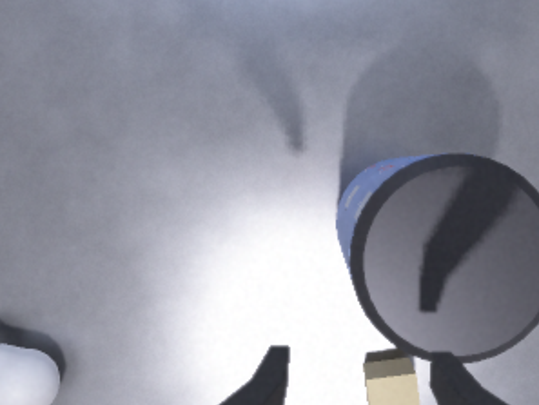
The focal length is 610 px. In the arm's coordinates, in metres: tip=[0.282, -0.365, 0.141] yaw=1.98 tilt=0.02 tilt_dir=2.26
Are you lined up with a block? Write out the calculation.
Block: at (392, 393)
Spot straight below the gripper: (337, 266)
Gap right in the image: about 0.027 m
Gap up in the image: about -0.055 m
Image right, in the arm's axes = (cos(yaw), sin(yaw)) = (cos(1.98), sin(1.98)) = (-0.398, 0.917)
Image up, in the arm's axes = (-sin(yaw), cos(yaw)) = (-0.917, -0.398)
Move = gap right * image right + gap up * image up = 0.027 * (-0.398, 0.917) + (-0.055) * (-0.917, -0.398) = (0.040, 0.047) m
New position = tip + move = (0.282, -0.365) + (0.040, 0.047) = (0.322, -0.318) m
Length of the move = sqrt(0.040^2 + 0.047^2) = 0.062 m
Lined up (within 0.02 m)? 0.062 >= 0.02, so no
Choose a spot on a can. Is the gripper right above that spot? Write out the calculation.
Can: at (449, 253)
Spot straight below the gripper: (337, 266)
Gap right in the image: about 0.029 m
Gap up in the image: about 0.026 m
Image right, in the arm's axes = (cos(yaw), sin(yaw)) = (cos(1.98), sin(1.98)) = (-0.398, 0.917)
Image up, in the arm's axes = (-sin(yaw), cos(yaw)) = (-0.917, -0.398)
Move = gap right * image right + gap up * image up = 0.029 * (-0.398, 0.917) + 0.026 * (-0.917, -0.398) = (-0.035, 0.016) m
New position = tip + move = (0.282, -0.365) + (-0.035, 0.016) = (0.247, -0.349) m
Length of the move = sqrt((-0.035)^2 + 0.016^2) = 0.038 m
Lined up (within 0.02 m)? 0.038 >= 0.02, so no
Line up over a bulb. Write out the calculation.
Bulb: at (8, 373)
Spot straight below the gripper: (337, 266)
Gap right in the image: about -0.151 m
Gap up in the image: about -0.048 m
Image right, in the arm's axes = (cos(yaw), sin(yaw)) = (cos(1.98), sin(1.98)) = (-0.398, 0.917)
Image up, in the arm's axes = (-sin(yaw), cos(yaw)) = (-0.917, -0.398)
Move = gap right * image right + gap up * image up = -0.151 * (-0.398, 0.917) + (-0.048) * (-0.917, -0.398) = (0.104, -0.119) m
New position = tip + move = (0.282, -0.365) + (0.104, -0.119) = (0.386, -0.484) m
Length of the move = sqrt(0.104^2 + (-0.119)^2) = 0.158 m
Already lined up (within 0.02 m)? 0.158 >= 0.02, so no
